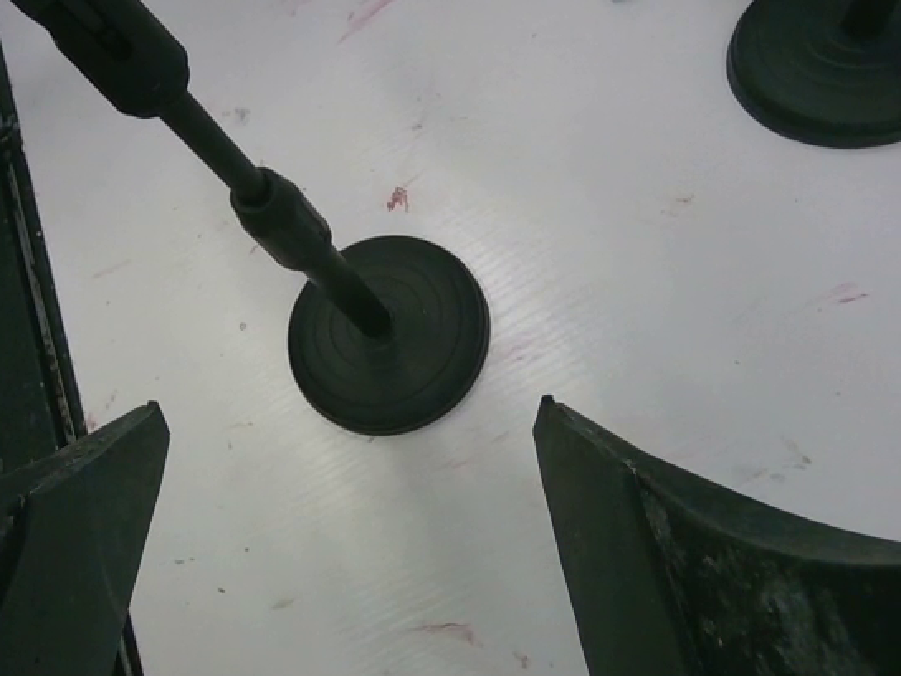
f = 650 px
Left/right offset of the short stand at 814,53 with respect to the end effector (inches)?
right by 8.8
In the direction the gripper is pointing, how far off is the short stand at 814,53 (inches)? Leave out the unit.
8.9
